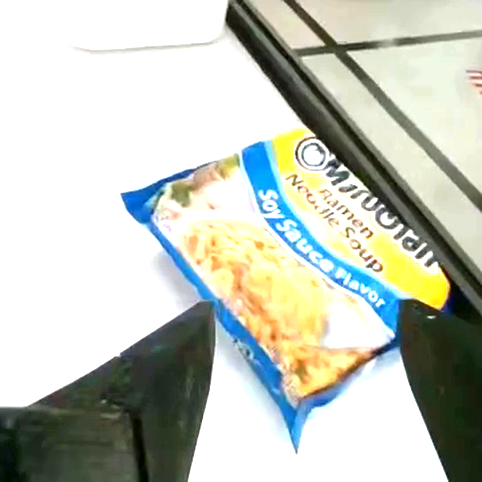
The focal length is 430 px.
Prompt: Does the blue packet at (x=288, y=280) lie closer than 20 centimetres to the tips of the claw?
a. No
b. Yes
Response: b

